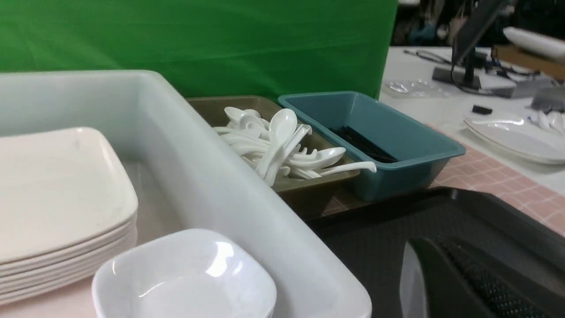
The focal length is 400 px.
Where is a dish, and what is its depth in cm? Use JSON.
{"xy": [187, 273], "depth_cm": 34.5}
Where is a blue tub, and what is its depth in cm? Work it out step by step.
Location: (422, 148)
Endpoints: (279, 103), (431, 182)
Apparent span = sqrt((431 - 279)**2 + (182 - 103)**2) = 171 px
Actual span ~ 31.3 cm
Depth = focal length * actual span / apparent span = 400 * 31.3 / 171 = 73.2 cm
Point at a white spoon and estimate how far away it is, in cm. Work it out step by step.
Location: (367, 164)
Endpoints: (317, 170), (375, 166)
Apparent span = sqrt((375 - 317)**2 + (170 - 166)**2) = 58 px
Actual span ~ 8.0 cm
Depth = focal length * actual span / apparent span = 400 * 8.0 / 58 = 55.2 cm
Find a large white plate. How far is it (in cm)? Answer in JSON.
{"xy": [501, 127], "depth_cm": 106.4}
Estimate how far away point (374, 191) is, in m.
0.635
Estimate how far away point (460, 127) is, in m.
1.060
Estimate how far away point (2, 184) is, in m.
0.449
